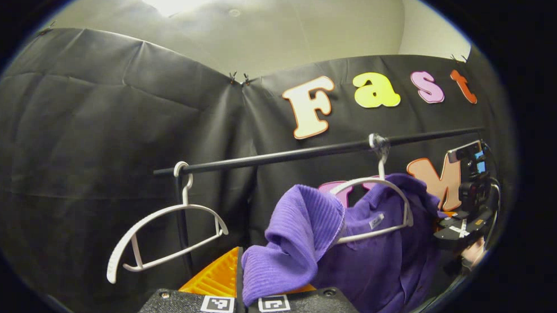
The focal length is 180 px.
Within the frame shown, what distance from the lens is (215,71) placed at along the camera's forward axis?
0.86 meters

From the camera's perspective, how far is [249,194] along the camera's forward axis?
75.6 centimetres

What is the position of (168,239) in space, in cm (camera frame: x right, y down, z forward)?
(-30.0, 26.9, 38.5)

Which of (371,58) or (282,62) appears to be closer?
(371,58)

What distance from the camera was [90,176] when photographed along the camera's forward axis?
0.24 m

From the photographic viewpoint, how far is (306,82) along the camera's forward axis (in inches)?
35.87

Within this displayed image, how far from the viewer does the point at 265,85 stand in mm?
1036

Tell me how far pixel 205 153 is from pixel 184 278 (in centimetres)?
51.2

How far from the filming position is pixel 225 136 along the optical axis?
78.3 cm

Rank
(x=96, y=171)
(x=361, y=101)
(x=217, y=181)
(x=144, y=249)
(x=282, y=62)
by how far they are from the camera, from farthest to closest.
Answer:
(x=282, y=62), (x=361, y=101), (x=217, y=181), (x=144, y=249), (x=96, y=171)

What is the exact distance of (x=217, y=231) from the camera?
0.40 metres

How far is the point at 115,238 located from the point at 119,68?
0.58m

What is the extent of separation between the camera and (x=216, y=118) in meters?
0.77

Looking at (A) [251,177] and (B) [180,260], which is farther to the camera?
(A) [251,177]

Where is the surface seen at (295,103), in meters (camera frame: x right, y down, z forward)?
(0.093, -0.310, 0.897)

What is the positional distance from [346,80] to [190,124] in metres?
0.78

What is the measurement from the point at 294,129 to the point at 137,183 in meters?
0.71
